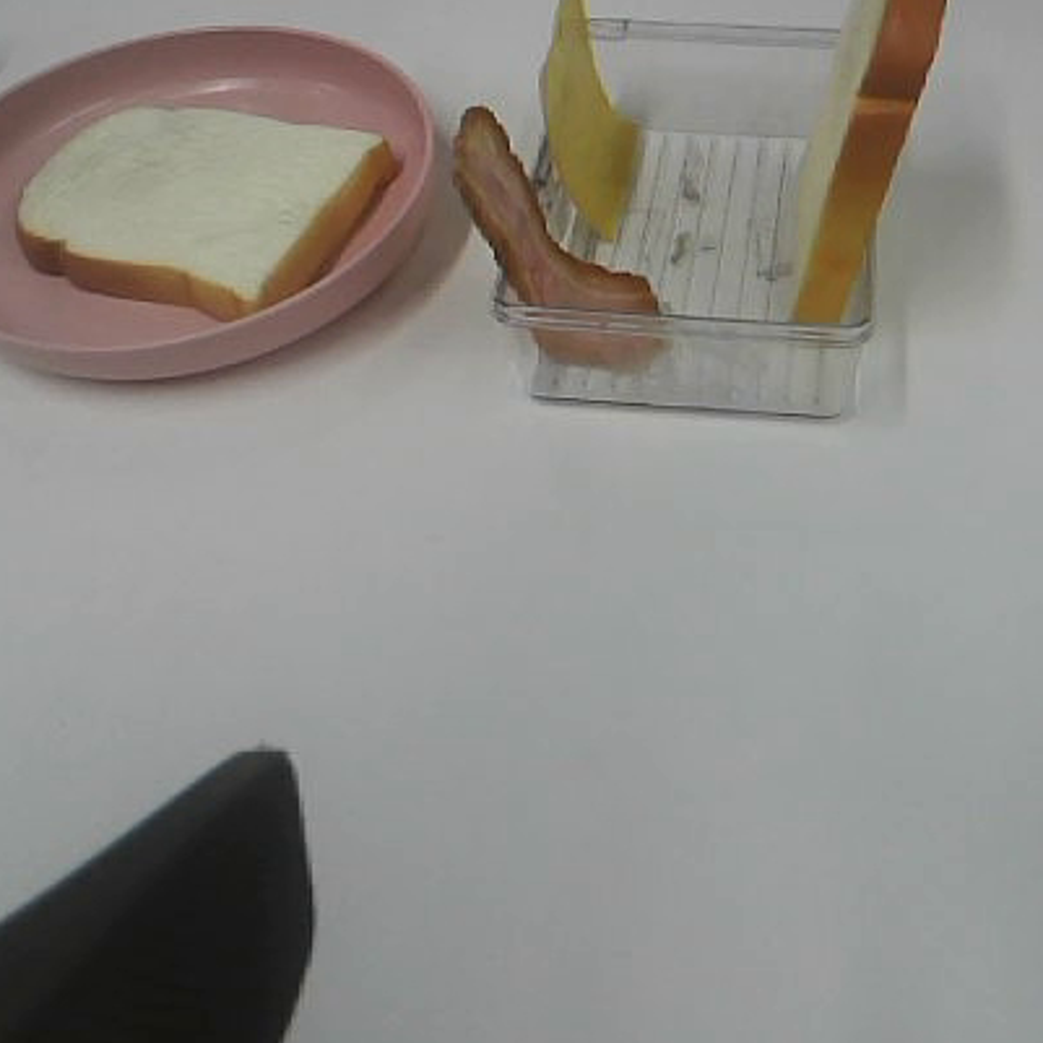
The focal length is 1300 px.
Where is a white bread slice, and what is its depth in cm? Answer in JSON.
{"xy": [214, 211], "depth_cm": 51.7}
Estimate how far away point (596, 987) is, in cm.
34.9
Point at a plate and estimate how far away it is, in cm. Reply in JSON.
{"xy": [284, 74], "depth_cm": 59.6}
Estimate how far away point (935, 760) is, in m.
0.390
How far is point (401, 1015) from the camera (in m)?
0.344
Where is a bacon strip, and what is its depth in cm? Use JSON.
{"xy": [555, 282], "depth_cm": 45.9}
